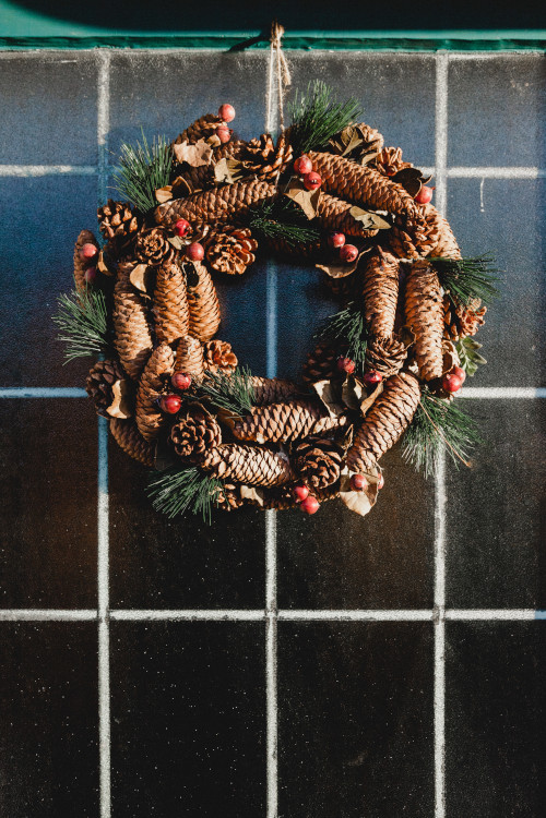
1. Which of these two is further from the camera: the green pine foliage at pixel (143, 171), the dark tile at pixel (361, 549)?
the dark tile
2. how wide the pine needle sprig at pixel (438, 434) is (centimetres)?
~7 cm
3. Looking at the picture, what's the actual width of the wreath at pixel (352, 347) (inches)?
~14 in
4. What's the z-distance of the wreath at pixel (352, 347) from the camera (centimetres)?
~63 cm
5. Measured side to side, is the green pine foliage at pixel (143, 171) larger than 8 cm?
no
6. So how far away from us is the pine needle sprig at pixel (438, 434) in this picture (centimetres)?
~67 cm
